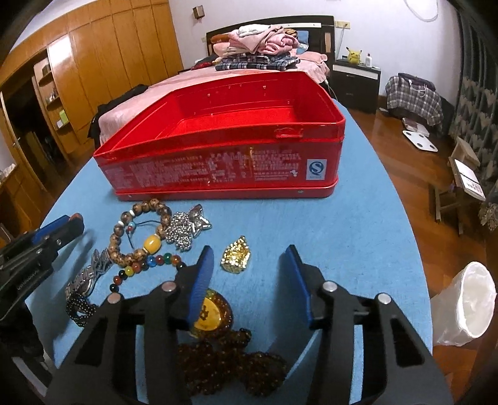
The gold pendant width (cm)? Roughly is fine.

2

Estimate how far the open red box at column 218, row 168 lies from the gold pendant at column 237, row 257 in the physical scene. In cm, please. Roughly is fine.

7

The open red box vs the gold pendant, which is nearer the lens?

gold pendant

